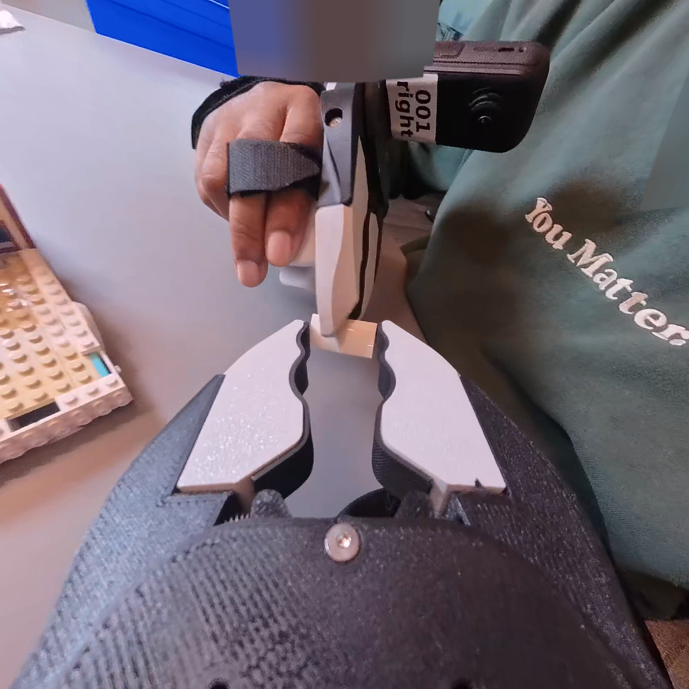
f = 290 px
### Which one is farther, camera-wise: pixel (329, 658) or the green sweatshirt near (559, 261)?
the green sweatshirt near (559, 261)

### Depth to the small flat tan Lego plate near (356, 341), please. (Unit: cm)
13.8 centimetres

### Find out if the grey table near (112, 149) is farther than 20 centimetres from the camera
yep

### In this picture, how far from the camera is pixel (165, 51) in cm?
51.9 centimetres

### Estimate the real-world distance between pixel (95, 247) and the small flat tan Lego plate near (356, 341). (Unit: cm)
20.7 centimetres

